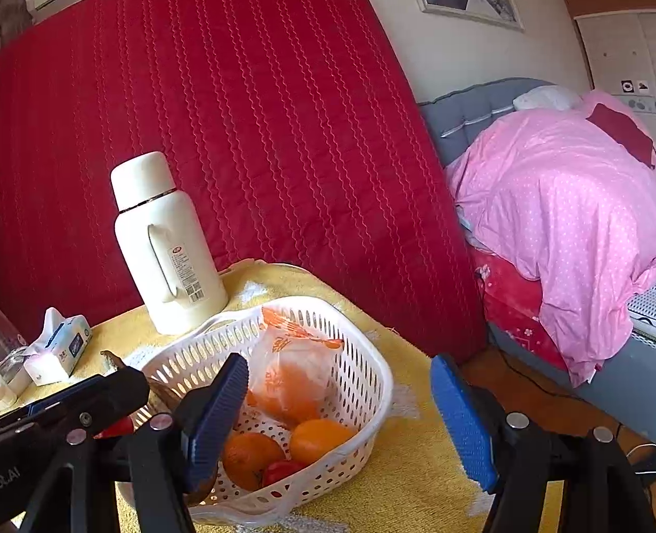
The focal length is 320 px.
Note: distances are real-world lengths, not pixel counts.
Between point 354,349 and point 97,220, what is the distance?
95.7 cm

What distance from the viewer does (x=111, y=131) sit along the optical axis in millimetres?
772

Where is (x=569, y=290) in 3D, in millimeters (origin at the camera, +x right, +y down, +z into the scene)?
(699, 63, 723)

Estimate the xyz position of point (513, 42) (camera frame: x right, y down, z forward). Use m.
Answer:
(1.343, -1.675, 1.595)

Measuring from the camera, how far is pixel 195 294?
0.40 meters

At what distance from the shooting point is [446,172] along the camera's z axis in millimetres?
1281

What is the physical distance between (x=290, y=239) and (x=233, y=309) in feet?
1.78

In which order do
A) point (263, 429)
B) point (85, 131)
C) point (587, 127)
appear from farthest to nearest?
point (587, 127) → point (85, 131) → point (263, 429)

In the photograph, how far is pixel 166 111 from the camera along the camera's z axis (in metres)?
0.83

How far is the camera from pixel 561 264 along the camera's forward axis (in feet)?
2.43

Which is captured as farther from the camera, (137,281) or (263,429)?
(137,281)

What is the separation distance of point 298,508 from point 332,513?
22 mm

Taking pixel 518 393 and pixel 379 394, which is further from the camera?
pixel 518 393

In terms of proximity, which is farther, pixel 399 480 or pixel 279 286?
pixel 279 286

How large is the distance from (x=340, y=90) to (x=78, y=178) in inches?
36.29

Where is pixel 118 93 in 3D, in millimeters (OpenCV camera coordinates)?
(-694, -578, 762)

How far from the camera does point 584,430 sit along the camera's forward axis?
0.63 m

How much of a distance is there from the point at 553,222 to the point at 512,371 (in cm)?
57.8

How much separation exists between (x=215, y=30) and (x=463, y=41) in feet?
4.81

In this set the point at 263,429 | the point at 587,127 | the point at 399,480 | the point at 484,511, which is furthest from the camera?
the point at 587,127

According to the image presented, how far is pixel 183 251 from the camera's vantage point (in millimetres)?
382

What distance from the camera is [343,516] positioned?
0.14m

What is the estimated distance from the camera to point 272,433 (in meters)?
0.21
